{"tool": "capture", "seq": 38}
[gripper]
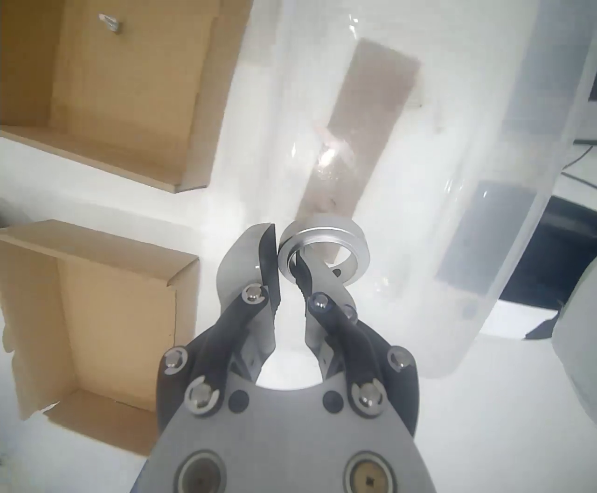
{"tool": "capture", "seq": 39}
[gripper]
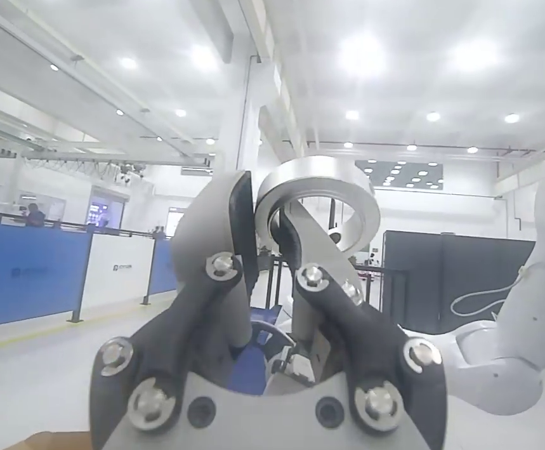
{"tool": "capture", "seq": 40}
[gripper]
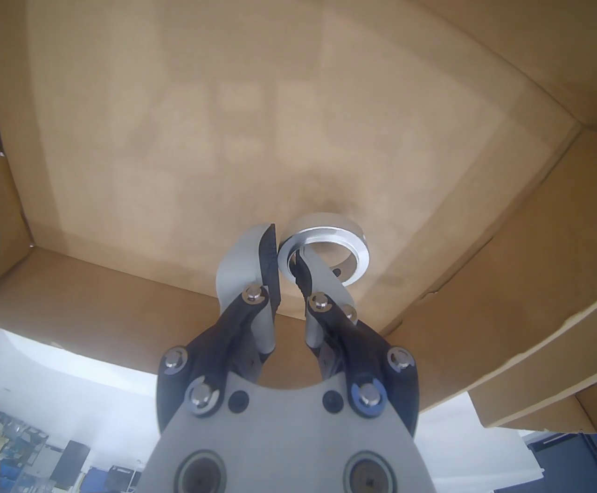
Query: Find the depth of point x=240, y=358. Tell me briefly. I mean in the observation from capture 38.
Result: 7.6 cm from the camera.
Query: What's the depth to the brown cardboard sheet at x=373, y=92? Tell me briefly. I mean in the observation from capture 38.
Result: Maybe 20.7 cm.
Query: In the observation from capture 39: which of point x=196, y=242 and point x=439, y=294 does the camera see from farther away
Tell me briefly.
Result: Point x=439, y=294 is more distant.
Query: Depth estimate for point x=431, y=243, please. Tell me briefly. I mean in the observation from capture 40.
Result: Its depth is about 14.6 cm.
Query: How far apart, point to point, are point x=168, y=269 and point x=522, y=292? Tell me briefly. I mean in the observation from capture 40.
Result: Around 22.2 cm, point to point.
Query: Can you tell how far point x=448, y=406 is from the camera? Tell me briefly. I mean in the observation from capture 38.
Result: Estimated at 108.5 cm.
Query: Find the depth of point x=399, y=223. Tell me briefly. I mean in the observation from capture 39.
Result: 753.0 cm or so.
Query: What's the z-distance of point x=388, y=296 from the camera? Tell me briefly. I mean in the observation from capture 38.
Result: 26.9 cm or so.
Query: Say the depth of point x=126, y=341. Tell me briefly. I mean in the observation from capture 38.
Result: 32.4 cm.
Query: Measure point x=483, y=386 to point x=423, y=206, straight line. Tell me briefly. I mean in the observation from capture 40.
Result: ~19.0 cm
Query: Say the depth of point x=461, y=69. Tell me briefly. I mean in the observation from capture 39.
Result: Around 550.7 cm.
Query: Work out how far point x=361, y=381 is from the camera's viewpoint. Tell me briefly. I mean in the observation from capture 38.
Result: Around 6.3 cm.
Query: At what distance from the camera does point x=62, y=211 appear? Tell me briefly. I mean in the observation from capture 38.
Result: It's 26.7 cm away.
